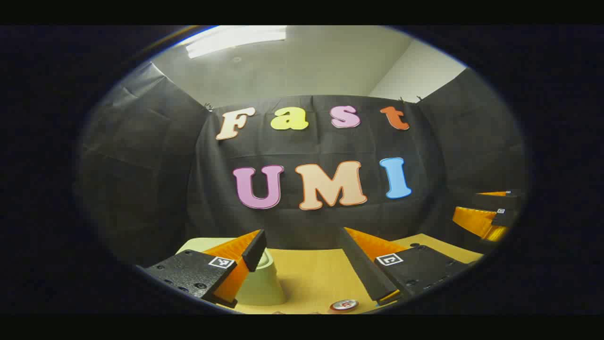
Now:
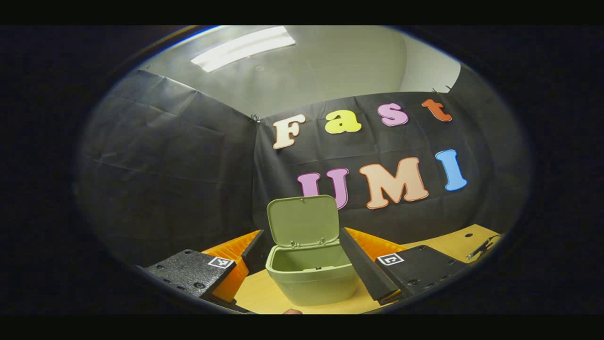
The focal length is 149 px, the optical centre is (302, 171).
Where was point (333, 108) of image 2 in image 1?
[286, 104]
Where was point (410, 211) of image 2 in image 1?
[346, 215]
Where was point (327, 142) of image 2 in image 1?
[269, 137]
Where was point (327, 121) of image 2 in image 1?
[275, 116]
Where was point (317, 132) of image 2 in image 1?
[262, 127]
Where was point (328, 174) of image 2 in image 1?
[263, 170]
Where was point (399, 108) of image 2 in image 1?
[353, 112]
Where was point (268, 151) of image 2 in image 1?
[210, 141]
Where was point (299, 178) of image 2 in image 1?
[234, 172]
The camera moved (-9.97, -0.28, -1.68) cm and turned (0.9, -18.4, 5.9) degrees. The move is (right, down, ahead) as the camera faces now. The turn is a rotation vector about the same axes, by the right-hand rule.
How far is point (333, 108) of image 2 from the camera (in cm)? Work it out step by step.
Same point in image 1: (286, 104)
Lens distortion: too large to triangulate
Estimated depth ≈ 99.1 cm
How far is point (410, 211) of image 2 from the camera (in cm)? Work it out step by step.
Same point in image 1: (346, 215)
Lens distortion: too large to triangulate
Estimated depth ≈ 61.4 cm
